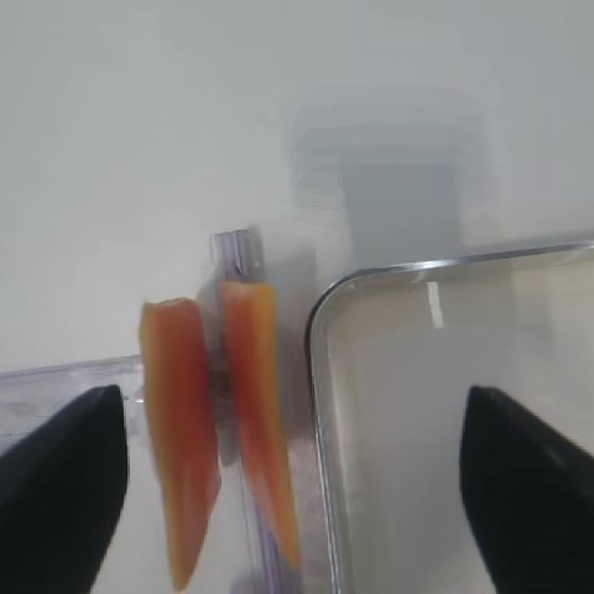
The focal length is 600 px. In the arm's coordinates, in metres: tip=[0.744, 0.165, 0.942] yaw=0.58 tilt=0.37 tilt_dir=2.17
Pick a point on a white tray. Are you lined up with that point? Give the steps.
White tray: pixel (511, 370)
Spot straight below the gripper: (290, 332)
Offset right in the image ≈ 0.100 m
Offset up in the image ≈ -0.018 m
Image right, in the arm's axes = (cos(yaw), sin(yaw)) = (cos(0.58), sin(0.58)) = (0.836, 0.548)
Image up, in the arm's axes = (-sin(yaw), cos(yaw)) = (-0.548, 0.836)
Move = offset right · image right + offset up · image up = 0.100 · (0.836, 0.548) + (-0.018) · (-0.548, 0.836) = (0.093, 0.040) m
Target = tip + move = (0.744, 0.165) + (0.093, 0.040) = (0.837, 0.205) m
Distance to move = √(0.093² + 0.040²) = 0.101 m
Lined up (within 0.02 m)? 0.101 ≥ 0.02, so no
